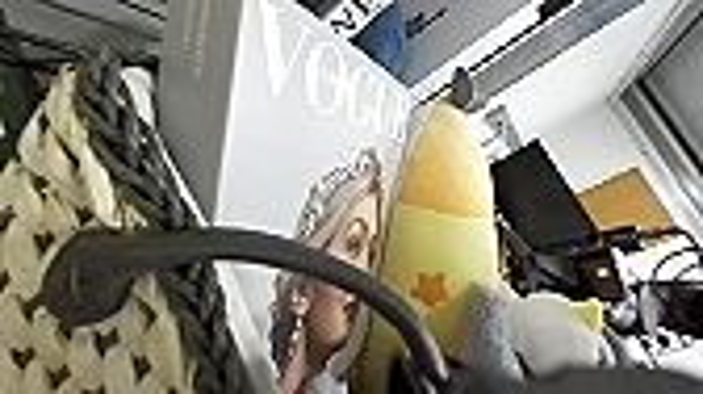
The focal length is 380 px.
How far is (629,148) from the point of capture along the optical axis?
10.378 ft

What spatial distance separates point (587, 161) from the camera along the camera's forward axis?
326.3cm

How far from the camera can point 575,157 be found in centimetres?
328.7

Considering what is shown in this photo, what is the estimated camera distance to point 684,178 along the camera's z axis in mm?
3005

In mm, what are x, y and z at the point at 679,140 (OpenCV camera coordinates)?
(2668, -537, 2981)

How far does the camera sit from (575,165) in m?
3.295

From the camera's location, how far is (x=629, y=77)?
253.3cm

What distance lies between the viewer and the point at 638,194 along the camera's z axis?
3111 millimetres

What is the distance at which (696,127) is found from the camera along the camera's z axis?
2.716 m

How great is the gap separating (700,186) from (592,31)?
92.62 inches

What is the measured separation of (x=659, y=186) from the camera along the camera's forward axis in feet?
10.174

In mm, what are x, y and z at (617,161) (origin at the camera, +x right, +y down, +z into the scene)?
(2323, -396, 3202)

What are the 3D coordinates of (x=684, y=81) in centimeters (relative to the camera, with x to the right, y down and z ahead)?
(229.3, -85.4, 253.0)

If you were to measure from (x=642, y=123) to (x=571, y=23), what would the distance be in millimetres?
2237

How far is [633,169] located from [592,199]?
381 millimetres

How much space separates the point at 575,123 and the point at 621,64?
999 mm

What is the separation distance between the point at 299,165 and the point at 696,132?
369.0 centimetres
